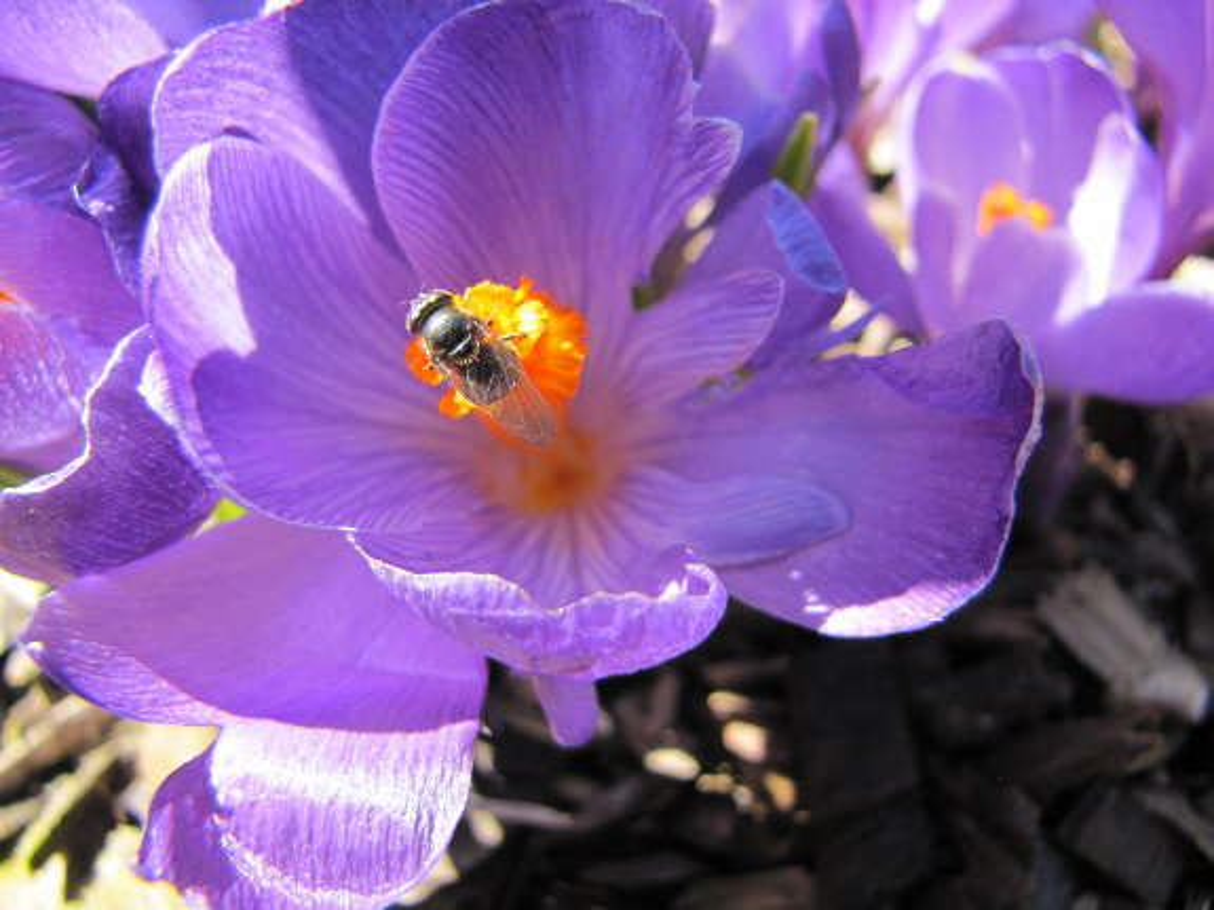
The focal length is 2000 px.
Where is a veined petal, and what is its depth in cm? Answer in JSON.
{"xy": [290, 343], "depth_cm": 10.7}
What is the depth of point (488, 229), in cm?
11.2
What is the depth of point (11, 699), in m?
0.14
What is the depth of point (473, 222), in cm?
11.1
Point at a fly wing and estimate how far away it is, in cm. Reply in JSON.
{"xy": [505, 393], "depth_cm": 10.4}
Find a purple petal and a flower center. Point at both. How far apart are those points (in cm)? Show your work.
Purple petal: at (256, 638), depth ≈ 10.6 cm
Flower center: at (522, 336), depth ≈ 10.7 cm
Difference in the image plane ≈ 2.1 cm
Depth difference = 10.7 - 10.6 = 0.1 cm
Straight-line distance = sqrt(difference in the image plane^2 + depth difference^2) = sqrt(2.1^2 + 0.1^2) = 2.1 cm
